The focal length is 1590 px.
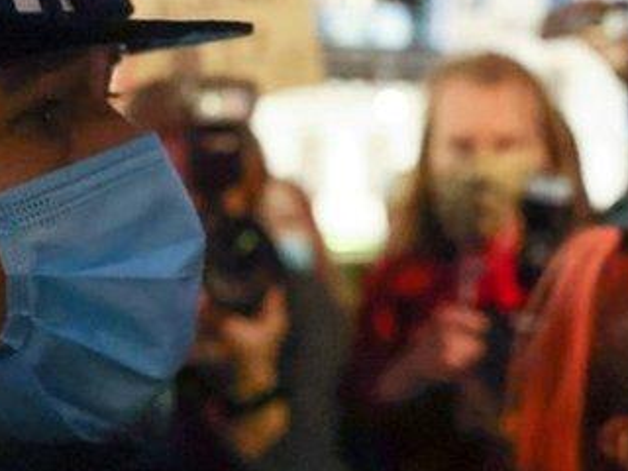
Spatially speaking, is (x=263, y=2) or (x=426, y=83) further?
(x=263, y=2)

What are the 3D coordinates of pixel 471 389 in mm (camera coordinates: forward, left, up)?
(3785, -378, -369)

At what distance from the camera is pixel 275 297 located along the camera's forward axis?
4414 millimetres

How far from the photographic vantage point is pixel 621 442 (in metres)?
2.72

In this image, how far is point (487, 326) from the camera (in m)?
3.85

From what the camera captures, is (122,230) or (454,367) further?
(454,367)

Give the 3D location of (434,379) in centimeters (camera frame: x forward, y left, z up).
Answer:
(387, -30, -35)

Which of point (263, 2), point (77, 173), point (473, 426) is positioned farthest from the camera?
point (263, 2)

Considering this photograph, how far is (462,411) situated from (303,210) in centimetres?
113

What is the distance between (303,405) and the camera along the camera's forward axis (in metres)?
4.29

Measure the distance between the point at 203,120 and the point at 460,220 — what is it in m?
0.90

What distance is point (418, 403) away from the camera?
3.89 meters

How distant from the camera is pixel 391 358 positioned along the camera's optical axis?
14.0ft

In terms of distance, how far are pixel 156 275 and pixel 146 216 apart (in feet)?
0.22

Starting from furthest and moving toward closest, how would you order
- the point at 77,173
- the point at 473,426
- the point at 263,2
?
the point at 263,2 → the point at 473,426 → the point at 77,173

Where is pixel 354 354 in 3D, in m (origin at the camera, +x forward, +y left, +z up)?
(4.39, -0.11, -0.33)

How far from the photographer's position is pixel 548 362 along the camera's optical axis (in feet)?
9.36

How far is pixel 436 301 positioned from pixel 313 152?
130ft

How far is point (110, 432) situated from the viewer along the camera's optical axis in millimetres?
1752

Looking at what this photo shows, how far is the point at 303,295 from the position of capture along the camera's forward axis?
4.50 m

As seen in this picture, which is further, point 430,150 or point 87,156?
point 430,150

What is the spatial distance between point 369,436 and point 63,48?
258 centimetres

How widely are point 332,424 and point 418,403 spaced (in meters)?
0.44
